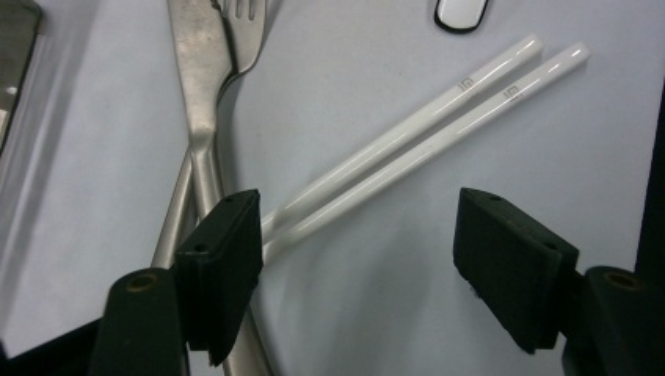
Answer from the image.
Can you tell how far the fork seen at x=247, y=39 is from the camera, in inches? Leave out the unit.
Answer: 5.5
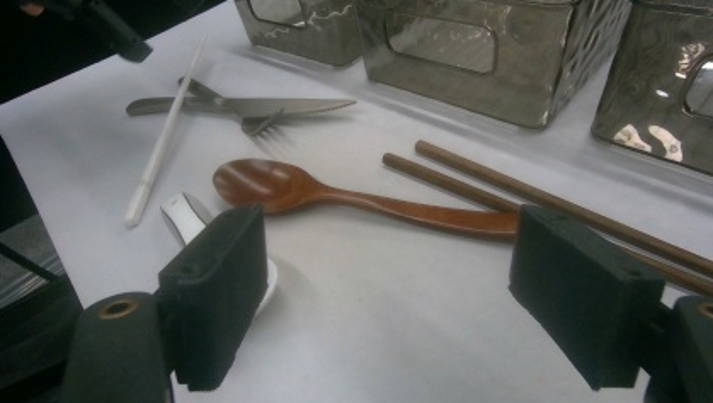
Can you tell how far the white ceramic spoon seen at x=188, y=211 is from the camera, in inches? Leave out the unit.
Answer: 9.5
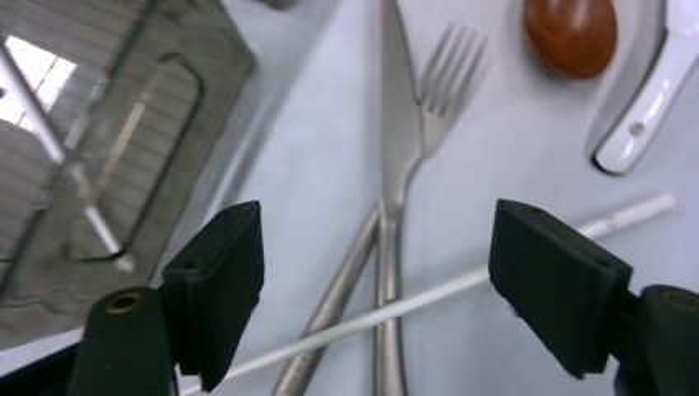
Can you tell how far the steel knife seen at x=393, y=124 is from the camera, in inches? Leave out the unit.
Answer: 6.7
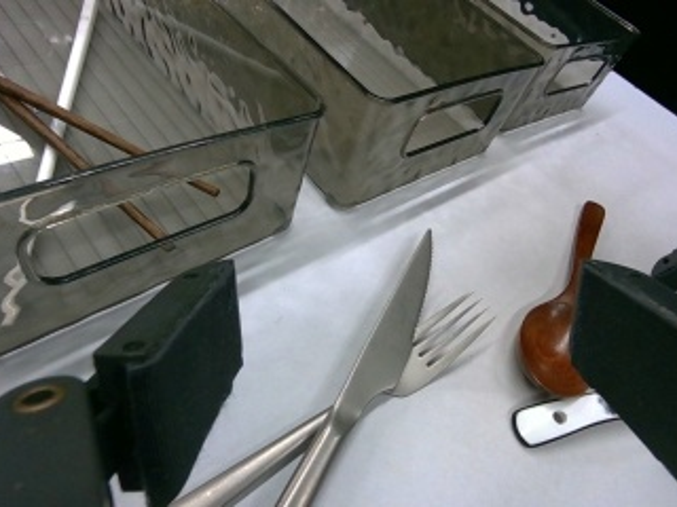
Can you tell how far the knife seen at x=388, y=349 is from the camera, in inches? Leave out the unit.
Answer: 8.1
